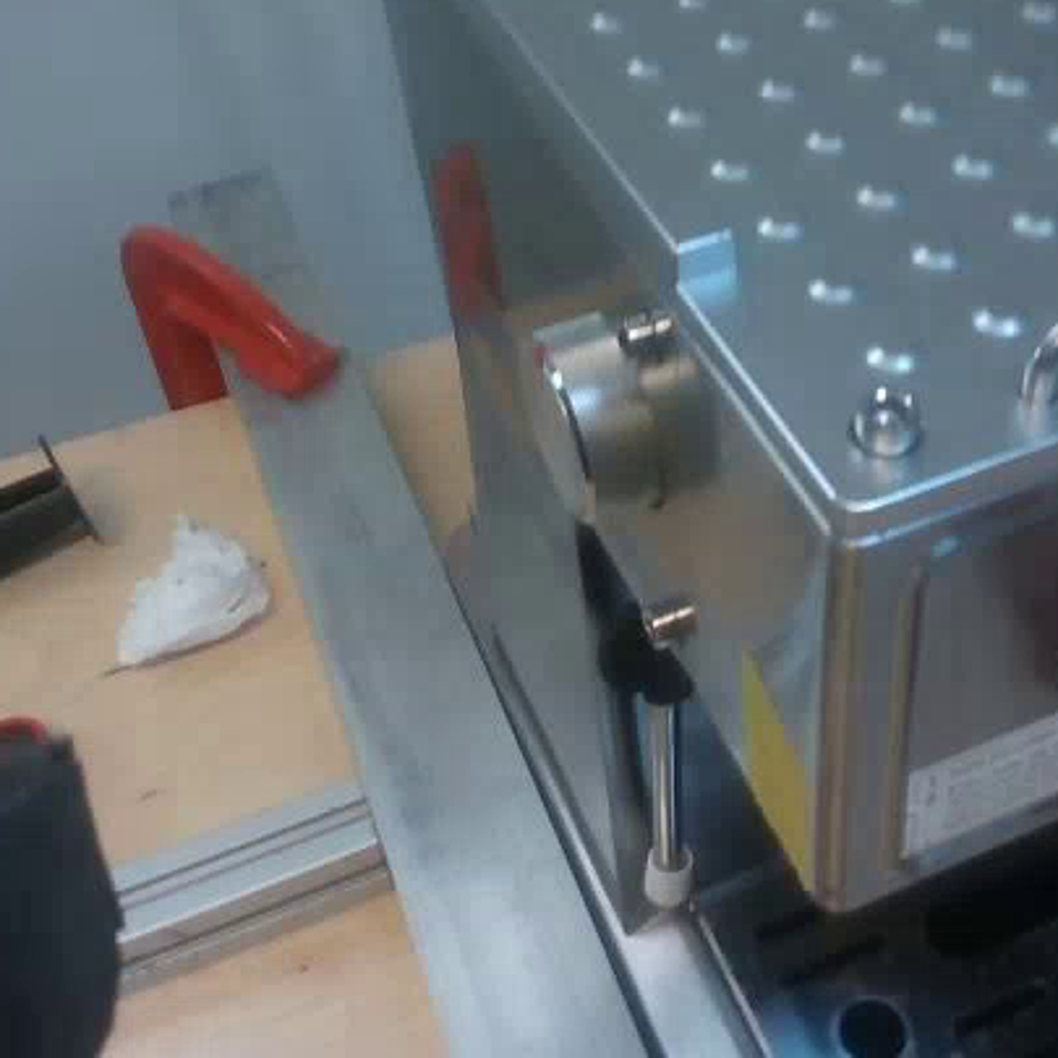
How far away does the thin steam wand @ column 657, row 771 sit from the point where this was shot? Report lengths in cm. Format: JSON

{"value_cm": 40.5}

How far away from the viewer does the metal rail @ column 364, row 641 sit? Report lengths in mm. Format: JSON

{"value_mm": 548}

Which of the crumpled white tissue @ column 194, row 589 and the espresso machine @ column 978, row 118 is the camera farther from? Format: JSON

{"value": "crumpled white tissue"}

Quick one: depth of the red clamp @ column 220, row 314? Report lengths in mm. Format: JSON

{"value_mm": 655}

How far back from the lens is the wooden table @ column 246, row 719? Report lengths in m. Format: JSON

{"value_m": 0.586}

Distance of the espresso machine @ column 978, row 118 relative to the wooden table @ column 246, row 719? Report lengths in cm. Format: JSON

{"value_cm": 41.1}

